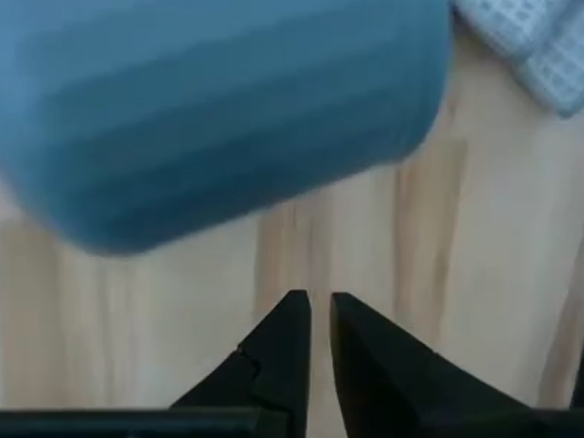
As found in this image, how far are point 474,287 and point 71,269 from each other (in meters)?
0.170

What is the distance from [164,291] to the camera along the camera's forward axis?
0.168 meters

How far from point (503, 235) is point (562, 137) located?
0.052 meters

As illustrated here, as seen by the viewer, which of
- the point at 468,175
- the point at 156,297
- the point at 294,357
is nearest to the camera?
the point at 294,357

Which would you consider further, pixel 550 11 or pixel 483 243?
pixel 483 243

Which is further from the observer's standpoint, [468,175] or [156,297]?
[468,175]

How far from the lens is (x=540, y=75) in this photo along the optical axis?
19.6 cm

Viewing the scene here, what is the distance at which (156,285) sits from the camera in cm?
16.7

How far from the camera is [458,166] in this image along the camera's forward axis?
7.97 inches

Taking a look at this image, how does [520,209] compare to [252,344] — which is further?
[520,209]

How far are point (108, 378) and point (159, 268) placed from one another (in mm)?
45

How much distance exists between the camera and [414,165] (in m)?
0.194

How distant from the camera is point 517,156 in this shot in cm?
21.2

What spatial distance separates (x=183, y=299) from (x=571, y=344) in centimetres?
20.6

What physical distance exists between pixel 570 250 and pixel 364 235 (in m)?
0.117

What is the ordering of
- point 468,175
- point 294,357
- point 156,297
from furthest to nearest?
point 468,175
point 156,297
point 294,357

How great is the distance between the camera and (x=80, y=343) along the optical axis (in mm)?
161

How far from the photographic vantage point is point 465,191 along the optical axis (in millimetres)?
207

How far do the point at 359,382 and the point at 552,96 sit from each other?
0.570ft

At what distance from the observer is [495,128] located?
205 mm

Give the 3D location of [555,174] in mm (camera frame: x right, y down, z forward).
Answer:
(121, -21, 223)

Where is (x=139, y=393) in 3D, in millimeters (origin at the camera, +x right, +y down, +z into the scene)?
(-57, 64, 172)

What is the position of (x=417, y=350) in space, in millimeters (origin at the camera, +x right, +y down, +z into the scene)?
(20, 21, 76)
